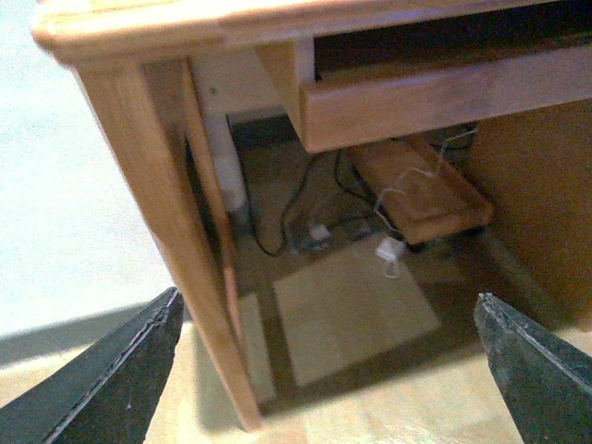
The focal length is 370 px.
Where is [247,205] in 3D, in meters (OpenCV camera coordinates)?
(-0.134, -0.060, 1.033)

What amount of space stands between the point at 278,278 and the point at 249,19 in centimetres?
81.0

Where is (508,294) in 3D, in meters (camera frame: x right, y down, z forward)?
(0.521, 0.165, 0.898)

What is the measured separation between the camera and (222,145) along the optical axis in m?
0.875

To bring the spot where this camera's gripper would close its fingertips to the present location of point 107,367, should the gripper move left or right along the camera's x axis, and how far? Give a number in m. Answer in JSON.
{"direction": "left", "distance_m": 0.045}

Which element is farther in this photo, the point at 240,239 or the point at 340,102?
the point at 240,239

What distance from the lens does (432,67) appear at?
26.0cm

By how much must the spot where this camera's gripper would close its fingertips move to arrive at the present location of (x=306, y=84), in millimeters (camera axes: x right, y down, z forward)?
(-1, -118, 147)

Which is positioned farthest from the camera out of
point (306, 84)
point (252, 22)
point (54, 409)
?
point (306, 84)

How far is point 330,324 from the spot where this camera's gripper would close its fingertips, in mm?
797

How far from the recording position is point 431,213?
3.239 ft

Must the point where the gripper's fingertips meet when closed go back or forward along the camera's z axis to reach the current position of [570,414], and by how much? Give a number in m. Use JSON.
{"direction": "back", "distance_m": 0.030}

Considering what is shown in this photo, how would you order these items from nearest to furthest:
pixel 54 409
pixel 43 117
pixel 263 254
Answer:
pixel 54 409 < pixel 43 117 < pixel 263 254

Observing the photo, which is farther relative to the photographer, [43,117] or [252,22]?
[43,117]

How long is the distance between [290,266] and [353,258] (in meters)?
0.172

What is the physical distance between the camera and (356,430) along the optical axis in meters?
0.698

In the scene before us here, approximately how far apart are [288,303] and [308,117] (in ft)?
2.325

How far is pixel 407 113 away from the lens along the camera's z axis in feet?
0.884

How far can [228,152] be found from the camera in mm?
892

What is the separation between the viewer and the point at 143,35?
19.2cm

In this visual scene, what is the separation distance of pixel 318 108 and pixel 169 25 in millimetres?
106

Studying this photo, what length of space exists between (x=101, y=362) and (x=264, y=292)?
882 mm

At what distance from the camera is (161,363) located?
0.088m

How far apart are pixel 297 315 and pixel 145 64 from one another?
2.413 ft

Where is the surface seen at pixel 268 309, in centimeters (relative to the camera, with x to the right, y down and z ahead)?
(-6.6, 20.1, 90.7)

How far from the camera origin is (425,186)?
1.070m

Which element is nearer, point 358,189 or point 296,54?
point 296,54
